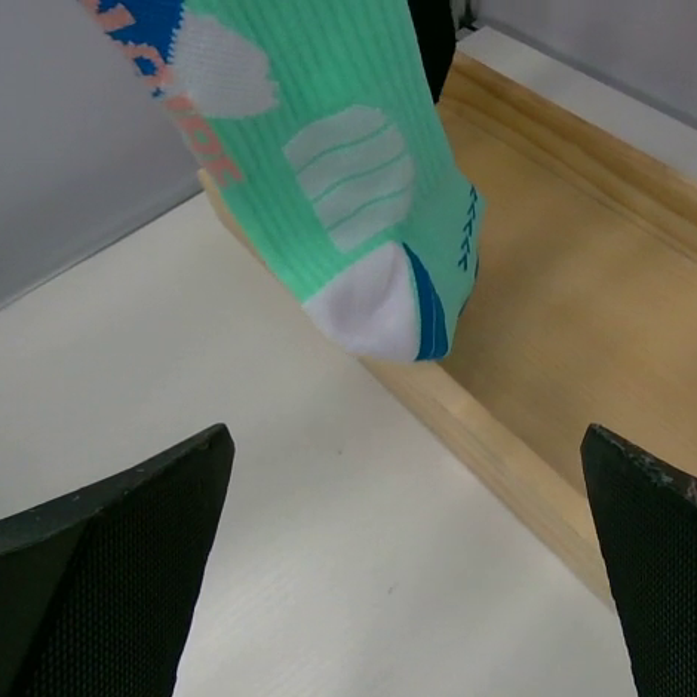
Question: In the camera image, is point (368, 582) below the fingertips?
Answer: Yes.

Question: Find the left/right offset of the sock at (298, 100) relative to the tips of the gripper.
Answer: Just about 3.4 cm to the left.

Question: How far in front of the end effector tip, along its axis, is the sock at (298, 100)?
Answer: Looks like 9.9 cm.

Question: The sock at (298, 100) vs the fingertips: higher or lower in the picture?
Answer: In the picture, the sock at (298, 100) appears higher than the fingertips.

